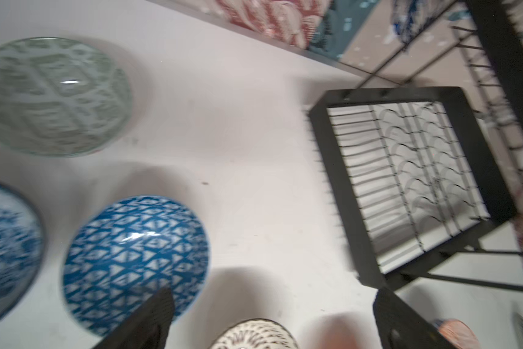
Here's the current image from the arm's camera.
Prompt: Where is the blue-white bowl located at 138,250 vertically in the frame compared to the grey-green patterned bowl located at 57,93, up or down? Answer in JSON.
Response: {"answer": "down"}

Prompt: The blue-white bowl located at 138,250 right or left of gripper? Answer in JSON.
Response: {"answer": "left"}

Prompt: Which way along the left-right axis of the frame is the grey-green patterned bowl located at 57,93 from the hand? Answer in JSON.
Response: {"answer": "left"}

